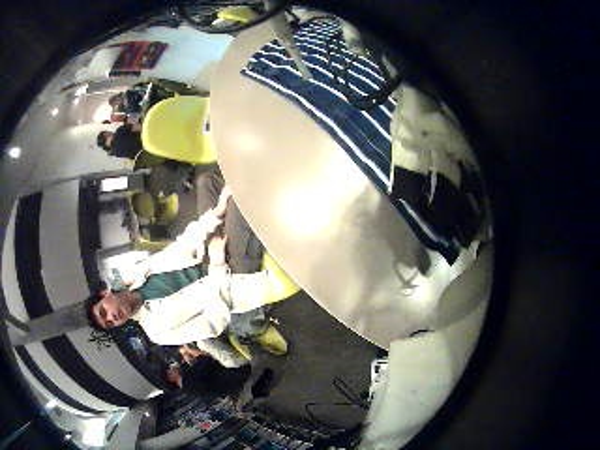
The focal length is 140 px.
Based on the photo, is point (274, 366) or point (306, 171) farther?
point (274, 366)

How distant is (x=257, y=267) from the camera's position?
2.078 ft

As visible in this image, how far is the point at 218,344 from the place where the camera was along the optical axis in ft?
3.430

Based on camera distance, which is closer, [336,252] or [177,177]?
[336,252]

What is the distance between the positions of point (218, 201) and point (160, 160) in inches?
55.23

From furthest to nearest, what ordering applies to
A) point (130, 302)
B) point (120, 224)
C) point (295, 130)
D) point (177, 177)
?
point (120, 224), point (177, 177), point (130, 302), point (295, 130)

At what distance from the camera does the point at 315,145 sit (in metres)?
0.137

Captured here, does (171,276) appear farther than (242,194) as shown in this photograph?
Yes

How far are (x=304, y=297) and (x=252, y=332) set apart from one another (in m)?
0.556

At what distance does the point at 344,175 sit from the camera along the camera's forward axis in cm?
12.7

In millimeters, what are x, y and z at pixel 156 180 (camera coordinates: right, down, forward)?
(-2353, -1848, 3155)

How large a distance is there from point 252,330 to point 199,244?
926 millimetres

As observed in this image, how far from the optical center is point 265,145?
18.6 cm

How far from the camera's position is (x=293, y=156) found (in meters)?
0.163

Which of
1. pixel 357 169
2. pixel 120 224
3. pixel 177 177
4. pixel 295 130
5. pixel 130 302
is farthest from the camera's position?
pixel 120 224

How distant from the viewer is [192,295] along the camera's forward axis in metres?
0.570

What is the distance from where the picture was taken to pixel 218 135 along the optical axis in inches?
9.82

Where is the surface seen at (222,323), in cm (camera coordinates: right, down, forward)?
(-10.1, 33.7, 59.1)

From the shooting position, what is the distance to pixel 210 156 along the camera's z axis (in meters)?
0.774

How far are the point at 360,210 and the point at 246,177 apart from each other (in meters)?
0.181

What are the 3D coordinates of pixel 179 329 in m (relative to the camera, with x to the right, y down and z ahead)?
(-0.288, 0.352, 0.536)

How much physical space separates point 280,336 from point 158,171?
419.8cm

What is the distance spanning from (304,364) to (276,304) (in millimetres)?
789
